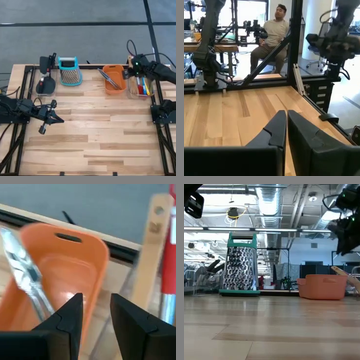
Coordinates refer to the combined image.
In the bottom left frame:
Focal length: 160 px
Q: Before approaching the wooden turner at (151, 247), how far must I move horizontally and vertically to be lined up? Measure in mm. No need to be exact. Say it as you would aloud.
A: right sixty-seven millimetres; up nineteen millimetres
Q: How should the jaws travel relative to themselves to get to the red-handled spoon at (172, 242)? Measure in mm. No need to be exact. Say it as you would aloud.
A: right eighty-nine millimetres; up twenty-six millimetres; forward eighty millimetres
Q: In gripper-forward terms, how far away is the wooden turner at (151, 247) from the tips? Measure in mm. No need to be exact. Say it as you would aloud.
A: eighty-two millimetres
